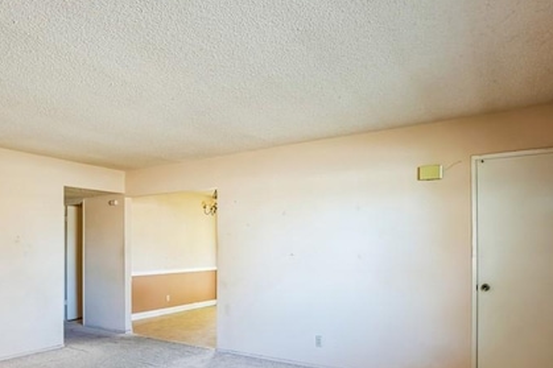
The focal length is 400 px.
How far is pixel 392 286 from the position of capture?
12.9ft

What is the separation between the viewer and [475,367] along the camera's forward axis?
11.3 feet

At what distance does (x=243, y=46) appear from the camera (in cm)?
242

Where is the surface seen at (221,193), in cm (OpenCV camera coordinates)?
(-73, 13, 523)

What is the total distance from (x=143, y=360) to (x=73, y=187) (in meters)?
2.72

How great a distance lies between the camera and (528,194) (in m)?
3.44

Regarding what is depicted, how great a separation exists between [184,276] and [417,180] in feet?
17.6

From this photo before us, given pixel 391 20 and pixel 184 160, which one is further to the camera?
pixel 184 160

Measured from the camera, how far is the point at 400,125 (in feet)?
13.2

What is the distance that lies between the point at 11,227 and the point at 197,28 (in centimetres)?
410

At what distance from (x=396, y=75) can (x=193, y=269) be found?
20.7ft

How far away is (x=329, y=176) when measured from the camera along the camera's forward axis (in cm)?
445

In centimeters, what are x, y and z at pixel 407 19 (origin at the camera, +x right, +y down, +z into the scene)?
(67, -84, 215)

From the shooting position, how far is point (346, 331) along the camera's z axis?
13.5 feet

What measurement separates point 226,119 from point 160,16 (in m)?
1.70

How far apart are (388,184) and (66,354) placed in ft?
14.2

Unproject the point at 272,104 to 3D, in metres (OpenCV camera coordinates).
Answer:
(-0.04, -0.65, 3.41)

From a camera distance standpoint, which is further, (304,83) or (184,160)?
(184,160)

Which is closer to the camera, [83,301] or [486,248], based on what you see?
[486,248]

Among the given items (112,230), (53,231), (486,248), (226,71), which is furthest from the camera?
(112,230)

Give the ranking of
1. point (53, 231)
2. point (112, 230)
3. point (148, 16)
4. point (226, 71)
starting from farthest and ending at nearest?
point (112, 230) > point (53, 231) > point (226, 71) > point (148, 16)

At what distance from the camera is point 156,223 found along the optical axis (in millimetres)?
7346

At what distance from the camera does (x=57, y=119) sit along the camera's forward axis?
145 inches
